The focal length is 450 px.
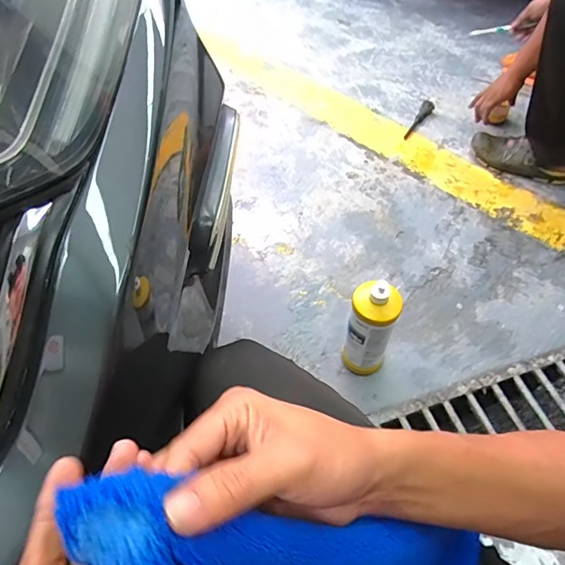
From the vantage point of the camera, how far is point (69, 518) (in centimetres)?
19.1

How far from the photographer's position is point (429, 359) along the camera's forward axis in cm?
92.5

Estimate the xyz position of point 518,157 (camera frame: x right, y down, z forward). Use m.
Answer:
(0.637, -0.337, 1.222)

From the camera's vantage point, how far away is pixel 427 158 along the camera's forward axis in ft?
4.249

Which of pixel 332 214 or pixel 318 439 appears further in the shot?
pixel 332 214

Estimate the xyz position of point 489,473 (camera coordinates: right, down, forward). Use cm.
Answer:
(14.2, 13.2, 31.1)

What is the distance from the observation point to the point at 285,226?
113.1 cm

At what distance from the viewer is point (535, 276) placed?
3.414 ft

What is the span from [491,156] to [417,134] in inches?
8.58

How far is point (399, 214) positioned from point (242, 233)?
1.314ft

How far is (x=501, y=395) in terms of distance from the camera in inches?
34.17

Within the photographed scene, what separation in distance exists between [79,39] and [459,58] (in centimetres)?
156.7

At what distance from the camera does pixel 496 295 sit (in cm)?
100.9

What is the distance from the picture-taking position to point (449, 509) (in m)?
0.305

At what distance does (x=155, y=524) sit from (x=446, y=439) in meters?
0.205

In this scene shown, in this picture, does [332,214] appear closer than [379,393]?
No

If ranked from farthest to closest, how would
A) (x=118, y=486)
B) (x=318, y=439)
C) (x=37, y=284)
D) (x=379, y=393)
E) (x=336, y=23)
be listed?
(x=336, y=23)
(x=379, y=393)
(x=37, y=284)
(x=318, y=439)
(x=118, y=486)

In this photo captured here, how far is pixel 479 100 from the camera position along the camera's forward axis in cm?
125.9

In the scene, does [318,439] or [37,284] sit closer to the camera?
[318,439]

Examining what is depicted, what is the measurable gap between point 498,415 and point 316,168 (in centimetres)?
76.6

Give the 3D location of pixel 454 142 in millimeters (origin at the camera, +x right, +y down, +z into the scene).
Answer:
(503, -410, 1326)

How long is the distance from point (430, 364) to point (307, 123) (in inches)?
31.98

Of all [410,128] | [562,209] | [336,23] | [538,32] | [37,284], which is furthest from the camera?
[336,23]
